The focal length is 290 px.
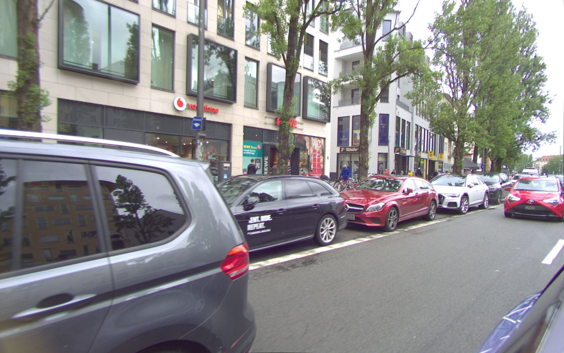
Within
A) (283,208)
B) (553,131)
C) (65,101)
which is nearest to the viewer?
(283,208)

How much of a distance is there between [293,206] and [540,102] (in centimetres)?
5483

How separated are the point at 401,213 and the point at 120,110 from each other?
12998 mm

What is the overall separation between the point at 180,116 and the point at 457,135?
84.2 feet

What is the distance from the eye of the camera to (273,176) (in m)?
5.42

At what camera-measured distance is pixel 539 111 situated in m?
48.3

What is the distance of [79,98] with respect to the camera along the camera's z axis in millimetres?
12618

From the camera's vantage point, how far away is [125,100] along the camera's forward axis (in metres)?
13.9

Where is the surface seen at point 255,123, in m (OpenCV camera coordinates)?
(-1.53, -3.20, 19.35)

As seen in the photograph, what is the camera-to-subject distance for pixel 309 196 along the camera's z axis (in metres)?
5.78

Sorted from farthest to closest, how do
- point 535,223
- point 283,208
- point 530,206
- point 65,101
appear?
point 65,101
point 530,206
point 535,223
point 283,208

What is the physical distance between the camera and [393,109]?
3357cm

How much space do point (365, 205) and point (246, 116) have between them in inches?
511

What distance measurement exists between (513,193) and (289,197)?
9.83m

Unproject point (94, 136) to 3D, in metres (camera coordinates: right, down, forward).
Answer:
(-0.93, -0.18, 1.48)

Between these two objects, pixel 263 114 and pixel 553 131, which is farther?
pixel 553 131

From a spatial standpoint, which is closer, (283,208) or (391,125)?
(283,208)

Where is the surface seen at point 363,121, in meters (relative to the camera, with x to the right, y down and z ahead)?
(4.77, -2.81, 16.36)

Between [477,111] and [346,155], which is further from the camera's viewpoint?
[346,155]

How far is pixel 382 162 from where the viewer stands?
34026 millimetres

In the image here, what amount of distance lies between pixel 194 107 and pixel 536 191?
15.4m

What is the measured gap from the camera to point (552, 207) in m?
9.58

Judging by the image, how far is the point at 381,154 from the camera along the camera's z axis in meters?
34.0
